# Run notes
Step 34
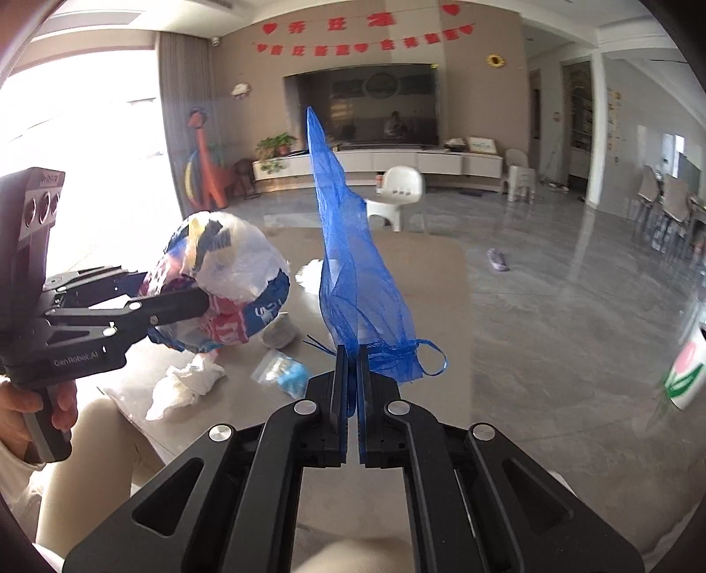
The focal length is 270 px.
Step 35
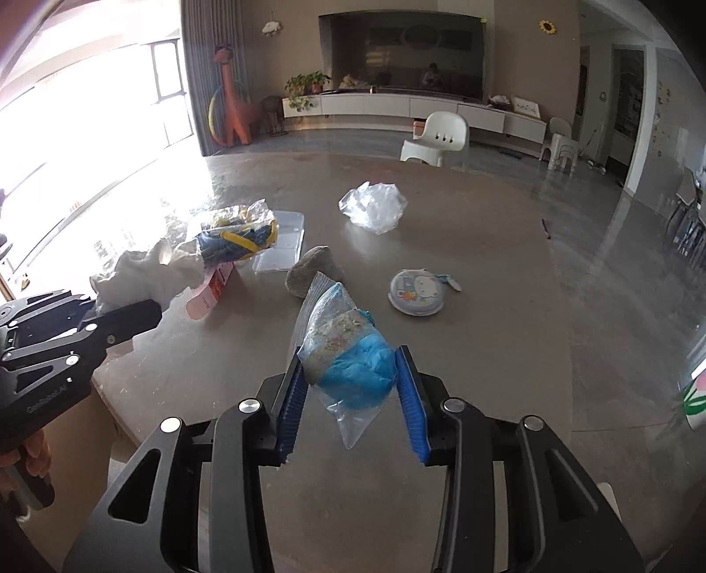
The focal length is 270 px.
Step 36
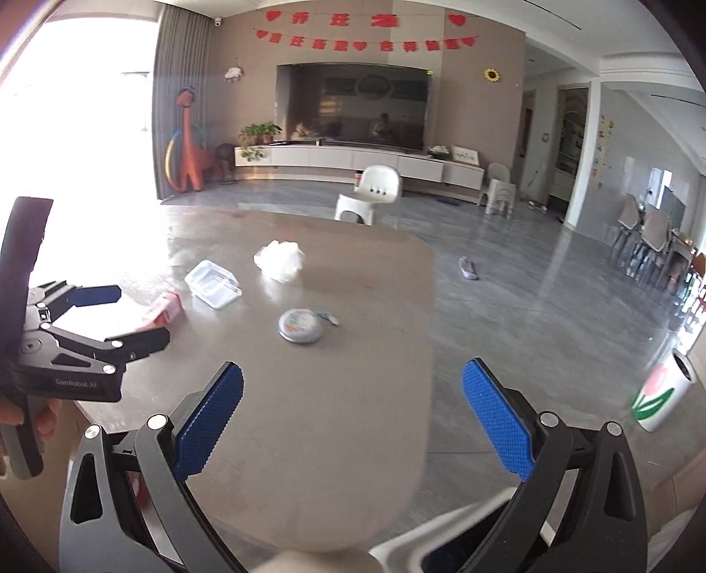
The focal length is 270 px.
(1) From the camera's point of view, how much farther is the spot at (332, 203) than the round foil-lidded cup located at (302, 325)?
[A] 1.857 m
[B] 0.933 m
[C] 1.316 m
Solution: A
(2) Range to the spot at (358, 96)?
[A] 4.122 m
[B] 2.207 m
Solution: B
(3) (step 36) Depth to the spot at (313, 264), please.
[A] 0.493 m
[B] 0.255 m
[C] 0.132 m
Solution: A
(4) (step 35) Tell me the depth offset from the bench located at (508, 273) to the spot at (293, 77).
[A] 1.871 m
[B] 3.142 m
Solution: A
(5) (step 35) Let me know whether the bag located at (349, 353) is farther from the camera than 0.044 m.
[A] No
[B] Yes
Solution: B
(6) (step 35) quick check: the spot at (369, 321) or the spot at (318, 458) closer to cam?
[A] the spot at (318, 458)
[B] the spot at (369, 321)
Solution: B
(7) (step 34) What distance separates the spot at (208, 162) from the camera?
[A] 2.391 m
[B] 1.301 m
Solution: A
